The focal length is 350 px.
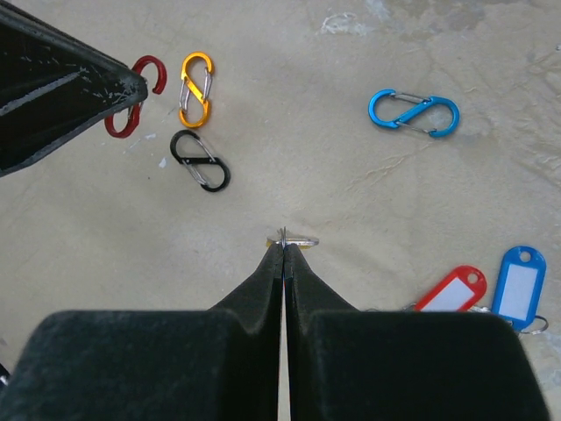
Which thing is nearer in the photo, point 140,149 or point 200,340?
point 200,340

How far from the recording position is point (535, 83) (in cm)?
19.0

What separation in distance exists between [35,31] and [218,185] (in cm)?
12.9

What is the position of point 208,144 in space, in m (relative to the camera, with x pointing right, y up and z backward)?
(-0.054, 0.049, -0.238)

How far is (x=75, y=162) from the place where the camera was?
0.870ft

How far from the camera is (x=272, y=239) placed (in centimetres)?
23.1

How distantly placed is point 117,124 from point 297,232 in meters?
0.154

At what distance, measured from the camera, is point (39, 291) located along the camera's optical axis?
28.0 centimetres

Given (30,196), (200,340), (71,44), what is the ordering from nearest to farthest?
(200,340) → (71,44) → (30,196)

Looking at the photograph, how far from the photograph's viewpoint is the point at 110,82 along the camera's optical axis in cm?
16.1

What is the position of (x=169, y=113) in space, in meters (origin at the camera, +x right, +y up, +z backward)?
(-0.083, 0.072, -0.244)

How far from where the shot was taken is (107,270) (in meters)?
0.263

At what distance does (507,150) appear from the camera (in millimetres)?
195

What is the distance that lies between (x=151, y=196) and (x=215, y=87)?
9.0 centimetres

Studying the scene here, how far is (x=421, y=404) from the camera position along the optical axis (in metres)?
0.029

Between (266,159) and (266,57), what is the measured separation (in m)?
0.067

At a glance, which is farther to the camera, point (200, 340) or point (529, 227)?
point (529, 227)

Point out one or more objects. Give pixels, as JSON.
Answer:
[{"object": "keyring", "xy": [298, 240]}]
